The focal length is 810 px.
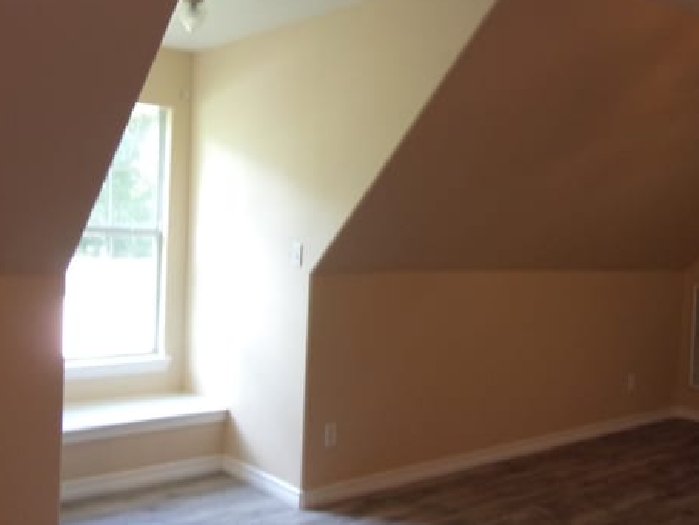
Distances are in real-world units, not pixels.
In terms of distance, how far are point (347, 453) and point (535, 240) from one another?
1582mm

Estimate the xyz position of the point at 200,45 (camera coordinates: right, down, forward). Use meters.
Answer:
(-0.79, -1.16, 4.35)

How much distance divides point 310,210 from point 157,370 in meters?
1.47

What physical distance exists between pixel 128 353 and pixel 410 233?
5.89 ft

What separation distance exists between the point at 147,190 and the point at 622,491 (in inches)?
119

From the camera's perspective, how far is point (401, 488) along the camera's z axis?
13.4 ft

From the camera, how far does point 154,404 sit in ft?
14.1

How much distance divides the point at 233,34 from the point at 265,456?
6.94 ft

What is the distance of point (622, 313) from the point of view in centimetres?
549

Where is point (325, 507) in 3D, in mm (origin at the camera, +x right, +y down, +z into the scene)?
(-111, 1144, 3788)

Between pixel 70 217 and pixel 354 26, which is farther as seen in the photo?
pixel 354 26

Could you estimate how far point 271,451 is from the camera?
398 centimetres

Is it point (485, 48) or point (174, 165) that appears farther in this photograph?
point (174, 165)

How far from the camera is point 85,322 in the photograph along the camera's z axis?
4397mm

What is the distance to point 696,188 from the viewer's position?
4905 millimetres

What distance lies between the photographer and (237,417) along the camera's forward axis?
4204 millimetres

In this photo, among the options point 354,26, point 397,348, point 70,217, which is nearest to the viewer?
point 70,217

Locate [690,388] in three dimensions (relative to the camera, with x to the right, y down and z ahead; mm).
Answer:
(2515, 931, 5891)

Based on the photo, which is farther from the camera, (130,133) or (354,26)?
(130,133)

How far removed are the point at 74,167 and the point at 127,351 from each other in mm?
2070

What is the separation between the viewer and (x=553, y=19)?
308 centimetres

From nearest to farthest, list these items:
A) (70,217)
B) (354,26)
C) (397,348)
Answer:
(70,217) < (354,26) < (397,348)

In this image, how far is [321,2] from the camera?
3487 mm
